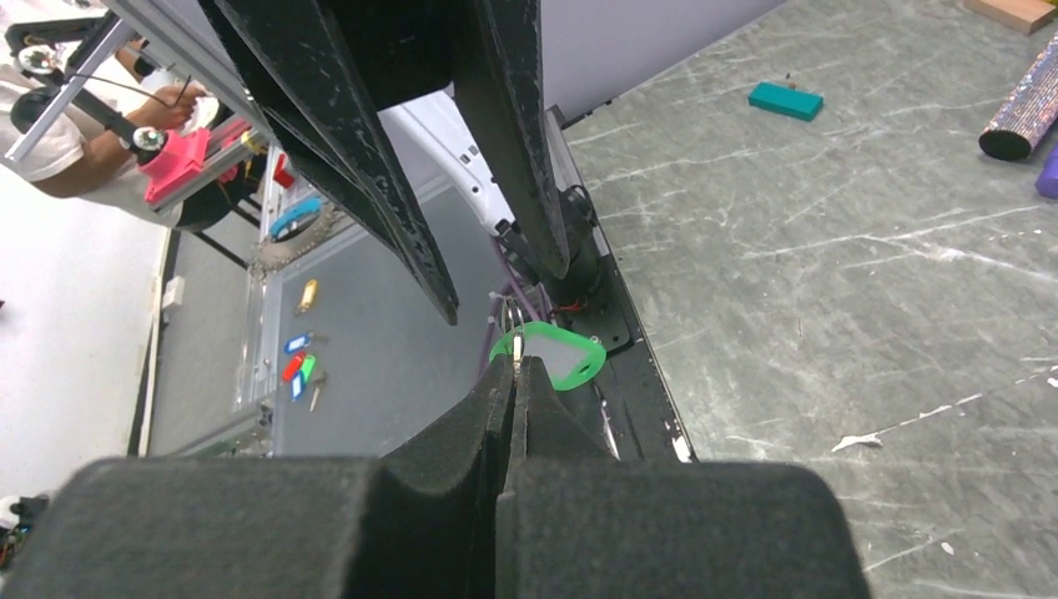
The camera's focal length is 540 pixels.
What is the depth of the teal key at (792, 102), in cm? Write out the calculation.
Actual size ≈ 7.5 cm
Opposite edges: (752, 92), (819, 110)
Size in pixels = √((819 − 752)² + (110 − 92)²) = 69 px
Depth = focal length × actual size ÷ size in pixels = 540 × 7.5 ÷ 69 = 58.7 cm
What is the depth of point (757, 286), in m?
0.515
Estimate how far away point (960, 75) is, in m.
0.524
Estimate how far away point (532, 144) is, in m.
0.142
